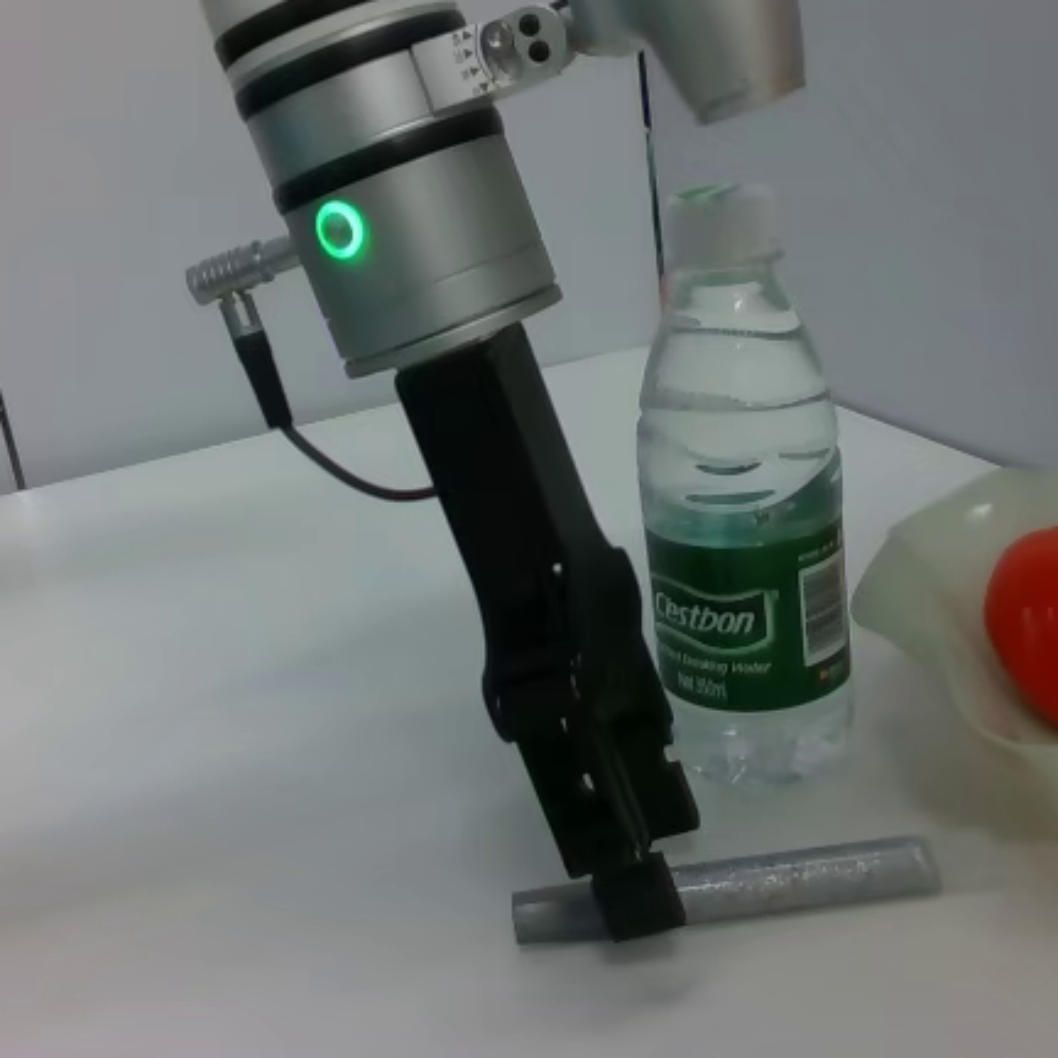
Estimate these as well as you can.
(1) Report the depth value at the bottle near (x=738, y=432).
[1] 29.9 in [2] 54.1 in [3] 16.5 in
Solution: 3
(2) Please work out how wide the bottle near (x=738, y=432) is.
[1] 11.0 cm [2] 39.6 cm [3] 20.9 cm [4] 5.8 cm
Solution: 4
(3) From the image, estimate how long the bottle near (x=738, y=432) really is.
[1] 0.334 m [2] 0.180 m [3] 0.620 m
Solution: 2
